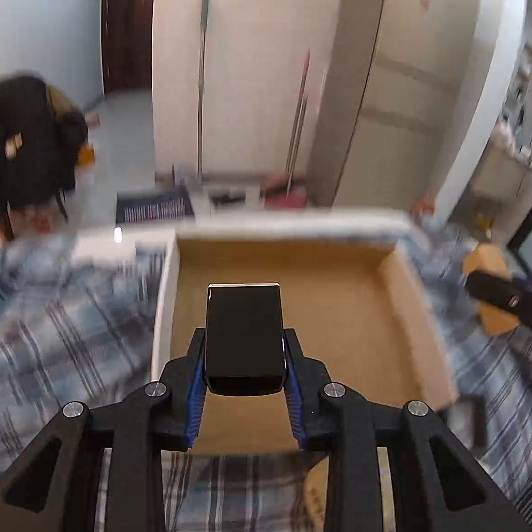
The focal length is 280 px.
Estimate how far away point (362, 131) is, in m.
1.053
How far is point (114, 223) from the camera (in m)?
1.391
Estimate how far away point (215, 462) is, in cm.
16.6
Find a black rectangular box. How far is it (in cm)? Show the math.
Location: (244, 337)
Edges: (202, 341), (284, 340)
Size in pixels = sqrt((284 - 202)**2 + (341 - 340)**2) = 82 px
True size ~ 3.0 cm
Distance from the camera = focal length * true size / size in pixels = 280 * 3.0 / 82 = 10.2 cm
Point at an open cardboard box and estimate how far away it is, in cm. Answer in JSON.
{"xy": [395, 321], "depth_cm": 26.2}
